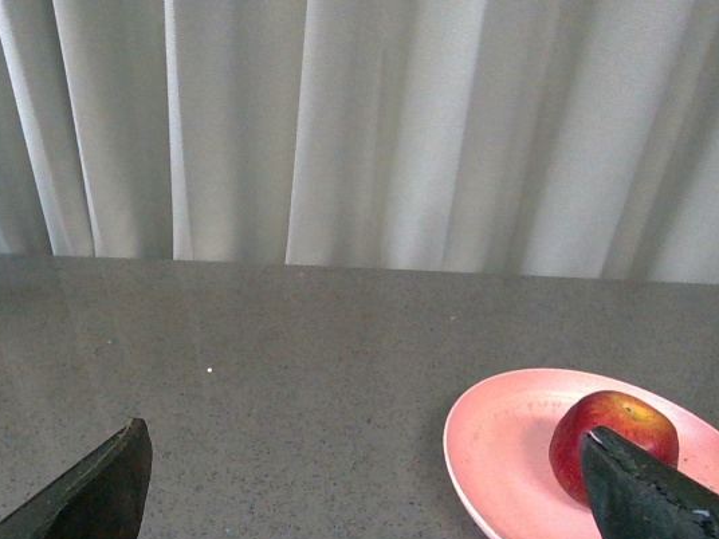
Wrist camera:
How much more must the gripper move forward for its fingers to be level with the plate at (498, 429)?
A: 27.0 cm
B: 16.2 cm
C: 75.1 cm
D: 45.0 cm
A
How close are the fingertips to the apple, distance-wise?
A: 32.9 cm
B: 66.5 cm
A
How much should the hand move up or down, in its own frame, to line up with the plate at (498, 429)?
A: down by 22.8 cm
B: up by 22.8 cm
A
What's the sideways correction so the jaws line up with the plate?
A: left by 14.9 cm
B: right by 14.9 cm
B
